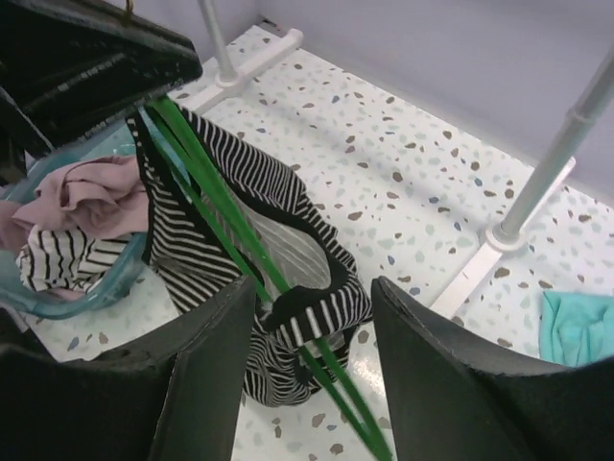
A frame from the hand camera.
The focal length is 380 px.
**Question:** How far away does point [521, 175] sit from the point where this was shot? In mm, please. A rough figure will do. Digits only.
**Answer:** 611

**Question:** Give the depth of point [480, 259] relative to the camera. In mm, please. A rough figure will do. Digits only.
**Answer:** 531

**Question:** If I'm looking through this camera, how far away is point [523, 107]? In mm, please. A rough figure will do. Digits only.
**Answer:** 590

